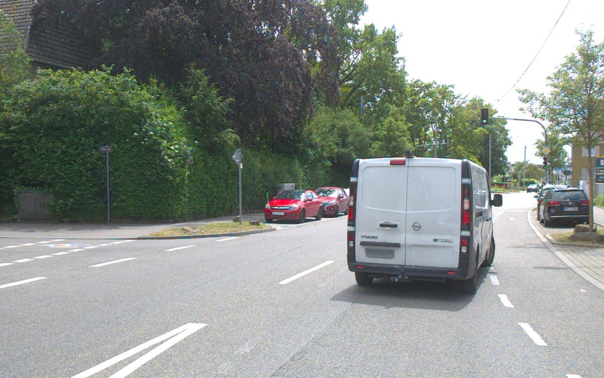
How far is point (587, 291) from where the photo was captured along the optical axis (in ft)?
30.7

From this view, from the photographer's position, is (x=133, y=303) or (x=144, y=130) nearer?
(x=133, y=303)

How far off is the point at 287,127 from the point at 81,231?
17556 mm

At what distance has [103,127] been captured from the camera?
79.4 feet

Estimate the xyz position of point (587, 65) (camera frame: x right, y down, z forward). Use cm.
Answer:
(866, -357, 1846)

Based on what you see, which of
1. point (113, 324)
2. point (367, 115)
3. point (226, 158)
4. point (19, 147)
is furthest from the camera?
point (367, 115)

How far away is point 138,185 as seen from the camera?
23823 millimetres

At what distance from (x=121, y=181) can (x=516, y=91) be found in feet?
47.7

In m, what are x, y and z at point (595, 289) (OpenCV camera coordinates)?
(4.63, 1.52, 9.61)

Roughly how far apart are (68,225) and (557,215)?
18.2 m

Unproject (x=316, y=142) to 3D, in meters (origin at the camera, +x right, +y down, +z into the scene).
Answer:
(1.00, -3.03, 41.84)

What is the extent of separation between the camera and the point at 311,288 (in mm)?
9245

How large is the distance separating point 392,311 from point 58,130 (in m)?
19.6

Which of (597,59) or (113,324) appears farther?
(597,59)

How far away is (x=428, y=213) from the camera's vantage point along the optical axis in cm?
861

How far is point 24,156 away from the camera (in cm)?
2238

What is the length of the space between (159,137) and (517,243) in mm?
14088

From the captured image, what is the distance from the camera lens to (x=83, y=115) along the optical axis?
23.2m

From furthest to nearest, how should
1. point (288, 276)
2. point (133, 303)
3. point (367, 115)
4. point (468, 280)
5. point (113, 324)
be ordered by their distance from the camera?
1. point (367, 115)
2. point (288, 276)
3. point (468, 280)
4. point (133, 303)
5. point (113, 324)

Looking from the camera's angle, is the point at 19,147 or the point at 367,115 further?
the point at 367,115

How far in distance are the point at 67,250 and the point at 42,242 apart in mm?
2590

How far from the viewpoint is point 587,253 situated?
47.7 ft

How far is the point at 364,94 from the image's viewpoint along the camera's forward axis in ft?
203
